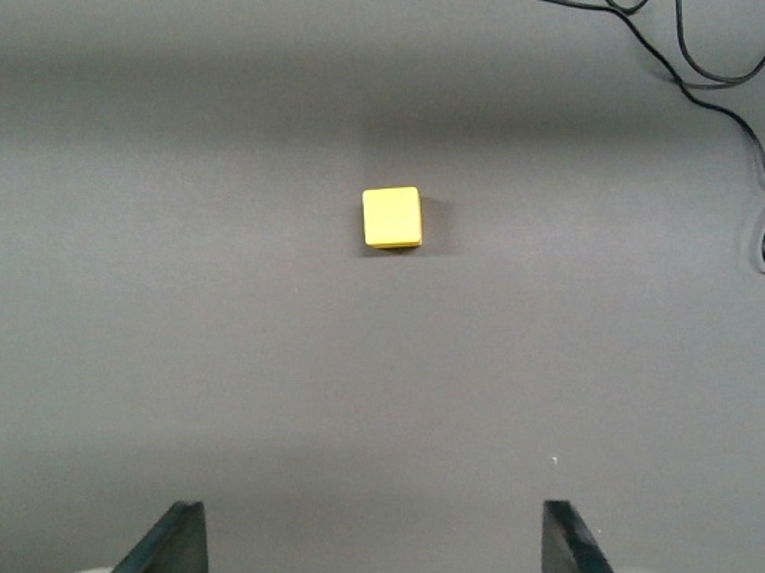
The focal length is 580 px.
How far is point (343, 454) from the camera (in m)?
0.580
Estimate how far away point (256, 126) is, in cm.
57.6
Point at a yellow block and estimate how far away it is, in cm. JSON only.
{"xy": [391, 208], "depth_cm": 52.5}
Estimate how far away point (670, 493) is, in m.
0.557
